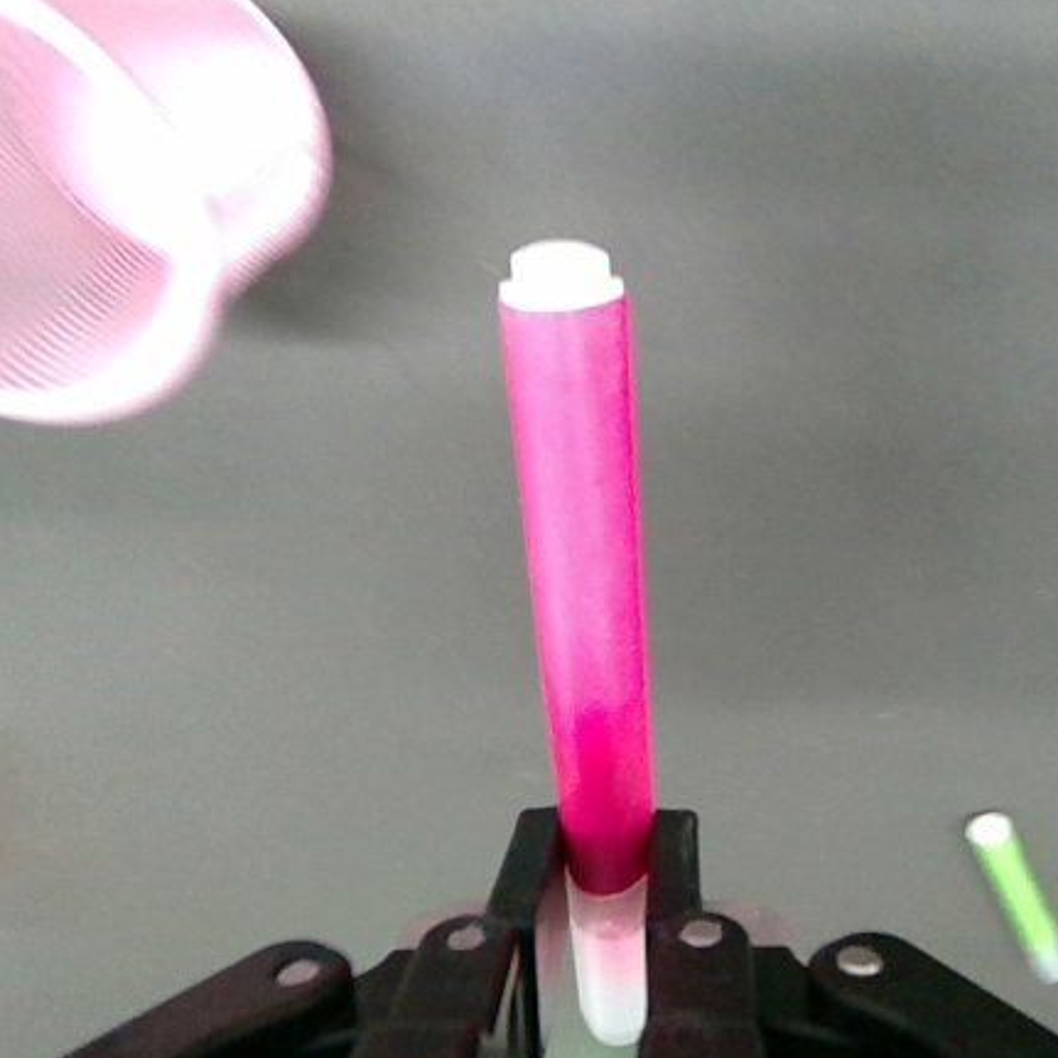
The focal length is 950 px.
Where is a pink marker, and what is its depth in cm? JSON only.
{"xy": [560, 298], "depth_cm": 10.5}
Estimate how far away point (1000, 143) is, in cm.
27.5
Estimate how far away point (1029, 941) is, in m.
0.47
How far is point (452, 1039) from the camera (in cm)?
9.1
